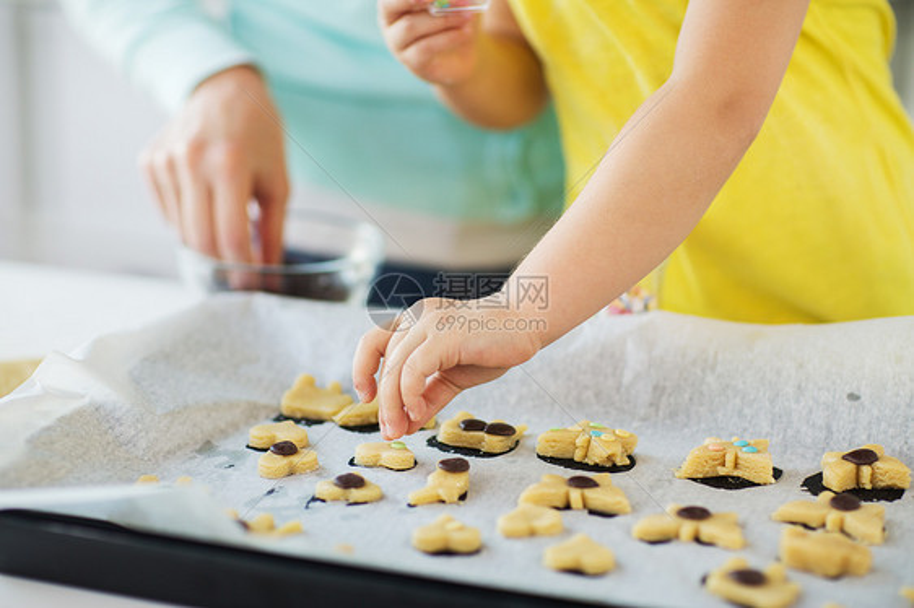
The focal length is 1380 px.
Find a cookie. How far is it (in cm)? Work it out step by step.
Pixel: (692, 527)
Edges: (635, 525), (742, 530)
Size in pixels = √((742 - 635)² + (530 - 525)²) = 107 px
Real size ≈ 5.0 cm
Distance from the camera = focal length × real size / size in pixels = 1380 × 5.0 / 107 = 64.5 cm
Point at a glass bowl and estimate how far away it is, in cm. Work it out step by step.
Pixel: (304, 264)
Edges: (181, 275), (383, 251)
Size in pixels = √((383 - 181)² + (275 - 251)²) = 203 px
Real size ≈ 14.0 cm
Distance from the camera = focal length × real size / size in pixels = 1380 × 14.0 / 203 = 95.2 cm
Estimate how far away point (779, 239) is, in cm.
81.7
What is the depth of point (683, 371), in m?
0.773
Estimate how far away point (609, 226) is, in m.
0.665
